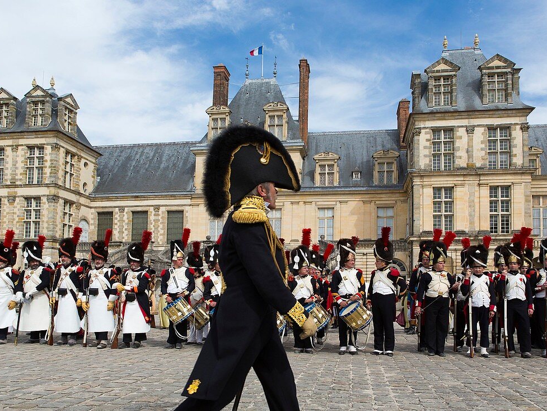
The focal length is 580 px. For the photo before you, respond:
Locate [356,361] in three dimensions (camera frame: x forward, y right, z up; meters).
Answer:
(10.70, 1.54, -2.90)

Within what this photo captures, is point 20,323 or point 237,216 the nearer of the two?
point 237,216

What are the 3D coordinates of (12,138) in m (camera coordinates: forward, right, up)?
(39.06, -17.50, 4.47)

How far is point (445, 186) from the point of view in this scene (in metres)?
32.5

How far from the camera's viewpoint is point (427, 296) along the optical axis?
39.8ft

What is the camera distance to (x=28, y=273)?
1377 centimetres

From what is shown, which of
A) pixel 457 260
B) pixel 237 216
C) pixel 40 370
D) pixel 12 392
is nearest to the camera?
pixel 237 216

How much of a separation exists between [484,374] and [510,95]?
2677 cm

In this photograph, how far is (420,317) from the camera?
12.6 m

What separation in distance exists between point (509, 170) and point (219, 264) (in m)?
30.0

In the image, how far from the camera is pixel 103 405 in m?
6.26

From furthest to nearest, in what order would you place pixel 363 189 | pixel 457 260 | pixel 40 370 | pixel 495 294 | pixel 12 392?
pixel 363 189 → pixel 457 260 → pixel 495 294 → pixel 40 370 → pixel 12 392

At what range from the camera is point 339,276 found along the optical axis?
12.7 metres

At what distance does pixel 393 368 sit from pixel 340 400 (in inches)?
130

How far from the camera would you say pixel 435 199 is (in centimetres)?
3249

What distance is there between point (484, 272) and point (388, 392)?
20.2 ft

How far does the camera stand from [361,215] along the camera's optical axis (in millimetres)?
37741

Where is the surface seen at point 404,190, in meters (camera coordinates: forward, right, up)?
(37.07, 8.45, 0.97)

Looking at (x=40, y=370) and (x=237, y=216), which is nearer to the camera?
(x=237, y=216)

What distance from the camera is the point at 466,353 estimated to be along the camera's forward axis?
40.6ft

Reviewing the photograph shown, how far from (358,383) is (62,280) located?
8061mm

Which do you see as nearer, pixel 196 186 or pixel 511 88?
pixel 511 88

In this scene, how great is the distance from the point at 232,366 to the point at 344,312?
25.6 feet
